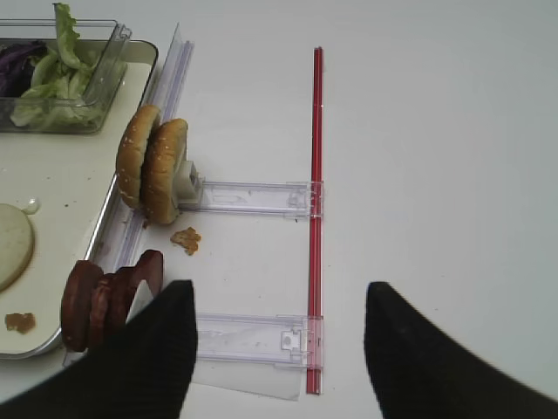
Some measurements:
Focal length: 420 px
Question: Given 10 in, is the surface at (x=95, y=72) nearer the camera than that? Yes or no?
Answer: No

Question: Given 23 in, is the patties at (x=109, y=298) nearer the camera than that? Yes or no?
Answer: Yes

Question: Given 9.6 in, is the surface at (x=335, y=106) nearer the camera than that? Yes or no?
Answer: No

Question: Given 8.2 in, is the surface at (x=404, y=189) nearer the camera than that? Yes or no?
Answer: No

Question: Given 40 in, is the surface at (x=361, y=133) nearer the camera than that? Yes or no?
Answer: Yes

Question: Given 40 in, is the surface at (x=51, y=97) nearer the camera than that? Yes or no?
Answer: Yes

